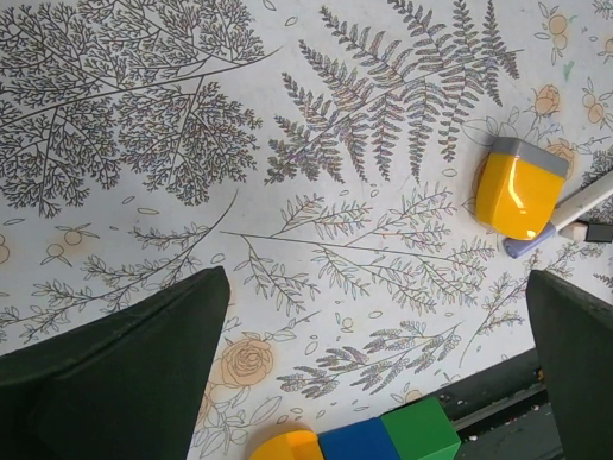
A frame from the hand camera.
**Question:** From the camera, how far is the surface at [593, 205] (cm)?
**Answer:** 29.5 centimetres

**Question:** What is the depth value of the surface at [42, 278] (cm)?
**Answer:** 24.4 centimetres

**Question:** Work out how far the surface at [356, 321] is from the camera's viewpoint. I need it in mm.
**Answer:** 284 millimetres

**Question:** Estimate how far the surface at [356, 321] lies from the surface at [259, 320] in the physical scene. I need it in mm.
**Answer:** 54 millimetres

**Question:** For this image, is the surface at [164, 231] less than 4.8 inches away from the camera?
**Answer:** no

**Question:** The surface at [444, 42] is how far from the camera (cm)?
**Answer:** 26.5 centimetres

